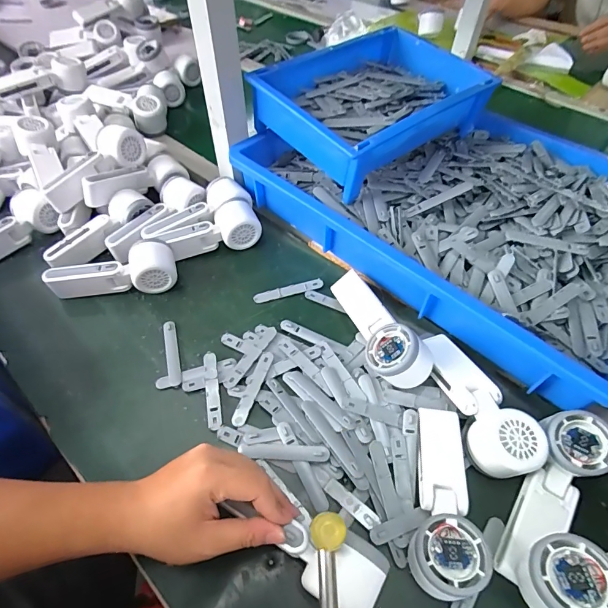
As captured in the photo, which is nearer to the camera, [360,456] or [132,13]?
[360,456]

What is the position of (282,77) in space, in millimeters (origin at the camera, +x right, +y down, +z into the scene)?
(-32, -321, 577)

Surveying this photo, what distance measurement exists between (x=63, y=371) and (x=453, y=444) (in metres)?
0.46

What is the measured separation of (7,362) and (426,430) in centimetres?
50.3

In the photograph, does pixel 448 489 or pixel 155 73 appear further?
pixel 155 73

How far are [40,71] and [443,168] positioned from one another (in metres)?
0.76

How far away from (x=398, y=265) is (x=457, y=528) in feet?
0.88

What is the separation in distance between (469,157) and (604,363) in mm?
333

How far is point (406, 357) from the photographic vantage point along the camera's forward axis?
16.01 inches

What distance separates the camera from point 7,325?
0.51 meters

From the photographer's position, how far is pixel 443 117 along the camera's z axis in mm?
561

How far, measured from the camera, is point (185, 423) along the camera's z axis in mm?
428

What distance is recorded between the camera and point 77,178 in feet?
1.89

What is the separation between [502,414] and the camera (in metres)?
0.38

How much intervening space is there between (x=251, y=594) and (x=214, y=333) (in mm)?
285

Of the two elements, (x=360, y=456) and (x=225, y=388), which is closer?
(x=360, y=456)

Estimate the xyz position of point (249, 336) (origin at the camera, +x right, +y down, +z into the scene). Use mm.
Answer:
(-70, 42, 497)

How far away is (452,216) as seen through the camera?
567mm

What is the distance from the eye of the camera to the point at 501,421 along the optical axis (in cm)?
38.1

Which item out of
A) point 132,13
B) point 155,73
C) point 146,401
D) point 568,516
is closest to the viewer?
point 568,516

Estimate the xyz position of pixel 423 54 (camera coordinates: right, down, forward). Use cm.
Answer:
(19.3, -40.4, 67.2)

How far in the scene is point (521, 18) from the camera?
3.749 ft

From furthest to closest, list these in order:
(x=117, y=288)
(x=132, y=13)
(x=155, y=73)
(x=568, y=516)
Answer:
(x=132, y=13) → (x=155, y=73) → (x=117, y=288) → (x=568, y=516)
